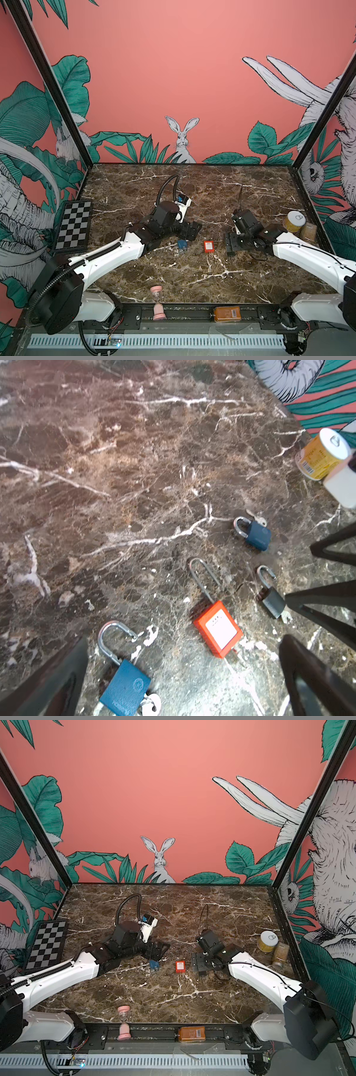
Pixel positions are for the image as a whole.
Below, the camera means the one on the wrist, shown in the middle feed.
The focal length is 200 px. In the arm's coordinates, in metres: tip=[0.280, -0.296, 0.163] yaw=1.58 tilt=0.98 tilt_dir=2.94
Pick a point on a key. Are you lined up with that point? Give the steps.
Key: pixel (152, 705)
Going straight down, the gripper lands at: (139, 646)
Error right in the image ~ 0.017 m
Error up in the image ~ -0.048 m
Image right, in the arm's axes = (cos(yaw), sin(yaw)) = (cos(1.58), sin(1.58)) = (-0.009, 1.000)
Image up, in the arm's axes = (-sin(yaw), cos(yaw)) = (-1.000, -0.009)
Move = error right * image right + error up * image up = 0.017 * (-0.009, 1.000) + (-0.048) * (-1.000, -0.009) = (0.048, 0.017) m
Target = tip + move = (0.280, -0.296) + (0.048, 0.017) = (0.328, -0.279) m
Length of the move = sqrt(0.048**2 + 0.017**2) = 0.051 m
Lined up (within 0.02 m)? 0.051 >= 0.02, so no
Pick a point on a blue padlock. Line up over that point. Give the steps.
Blue padlock: pixel (125, 689)
Going straight down, the gripper lands at: (139, 646)
Error right in the image ~ -0.012 m
Error up in the image ~ -0.034 m
Image right, in the arm's axes = (cos(yaw), sin(yaw)) = (cos(1.58), sin(1.58)) = (-0.009, 1.000)
Image up, in the arm's axes = (-sin(yaw), cos(yaw)) = (-1.000, -0.009)
Move = error right * image right + error up * image up = -0.012 * (-0.009, 1.000) + (-0.034) * (-1.000, -0.009) = (0.034, -0.012) m
Target = tip + move = (0.280, -0.296) + (0.034, -0.012) = (0.314, -0.308) m
Length of the move = sqrt(0.034**2 + (-0.012)**2) = 0.036 m
Lined up before moving (within 0.02 m)? 0.036 >= 0.02, so no
